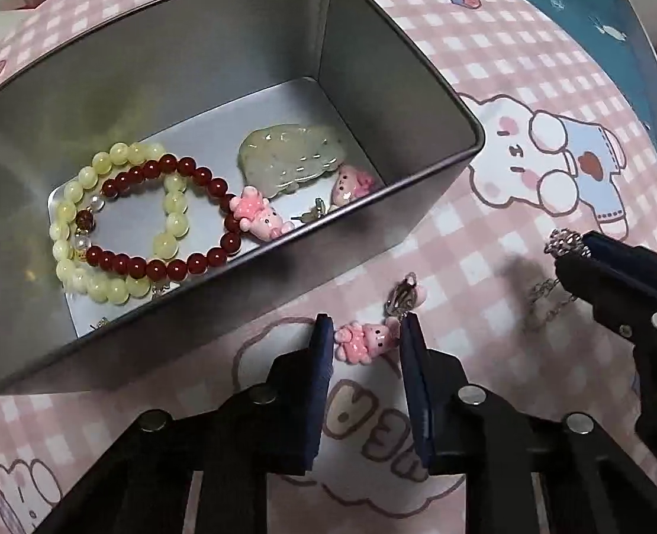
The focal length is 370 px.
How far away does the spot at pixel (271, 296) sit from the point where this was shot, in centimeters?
10.8
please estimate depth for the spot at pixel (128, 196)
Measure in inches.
5.3
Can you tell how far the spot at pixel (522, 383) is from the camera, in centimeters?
13.1
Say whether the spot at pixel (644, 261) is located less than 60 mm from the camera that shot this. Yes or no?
no
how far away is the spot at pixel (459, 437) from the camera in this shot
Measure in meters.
0.068
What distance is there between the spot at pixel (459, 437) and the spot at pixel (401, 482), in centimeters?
6.6
